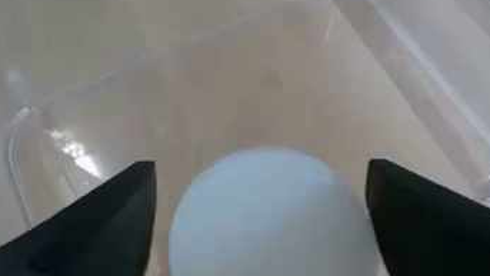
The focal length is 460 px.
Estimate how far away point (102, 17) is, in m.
0.198
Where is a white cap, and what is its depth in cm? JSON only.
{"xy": [275, 245], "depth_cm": 9.2}
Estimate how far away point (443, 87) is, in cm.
19.1
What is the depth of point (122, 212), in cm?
8.0
